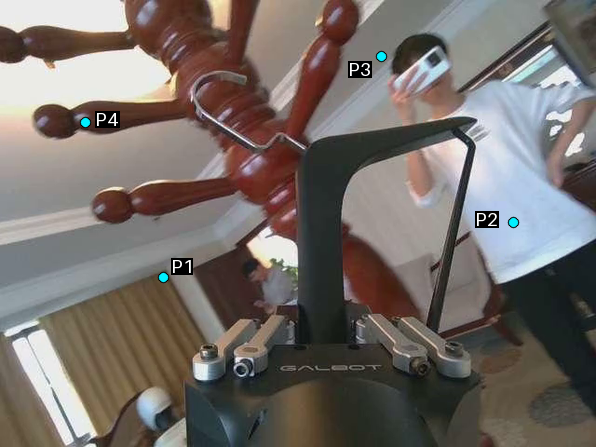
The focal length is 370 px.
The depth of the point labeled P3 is 313 centimetres.
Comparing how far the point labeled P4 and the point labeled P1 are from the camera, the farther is the point labeled P1.
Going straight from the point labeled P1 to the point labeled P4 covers 493 centimetres.
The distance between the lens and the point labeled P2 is 118 centimetres.
